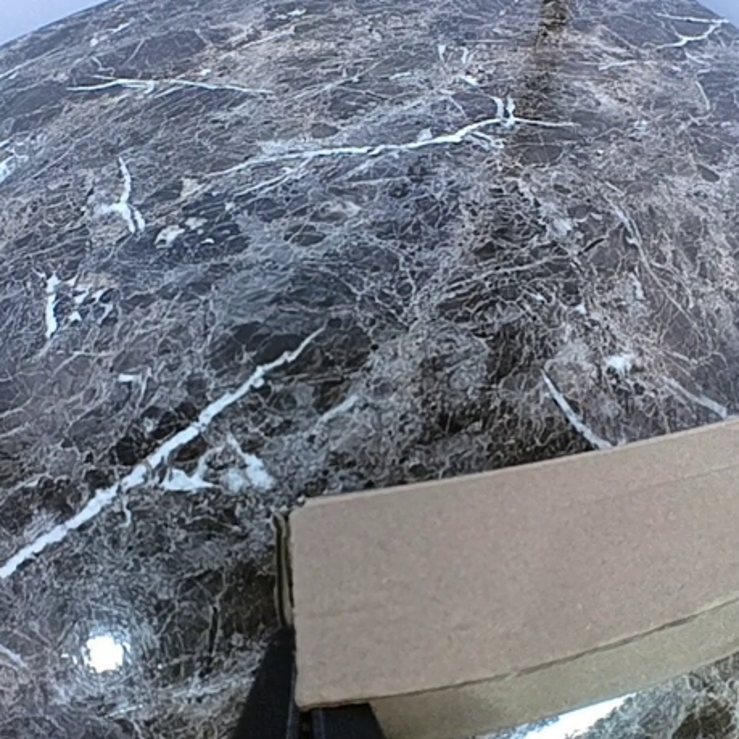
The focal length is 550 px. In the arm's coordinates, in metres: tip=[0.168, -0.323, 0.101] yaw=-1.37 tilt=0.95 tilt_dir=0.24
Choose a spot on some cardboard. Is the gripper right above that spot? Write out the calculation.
Cardboard: at (470, 606)
Spot straight below the gripper: (322, 648)
Error right in the image ≈ 0.026 m
Error up in the image ≈ 0.005 m
Image right, in the arm's axes = (cos(yaw), sin(yaw)) = (cos(-1.37), sin(-1.37)) = (0.199, -0.980)
Image up, in the arm's axes = (-sin(yaw), cos(yaw)) = (0.980, 0.199)
Move = error right × image right + error up × image up = 0.026 × (0.199, -0.980) + 0.005 × (0.980, 0.199) = (0.010, -0.024) m
Goal = tip + move = (0.168, -0.323) + (0.010, -0.024) = (0.178, -0.347) m
Length of the move = √(0.010² + (-0.024)²) = 0.026 m
Lined up (within 0.02 m)? 0.026 ≥ 0.02, so no
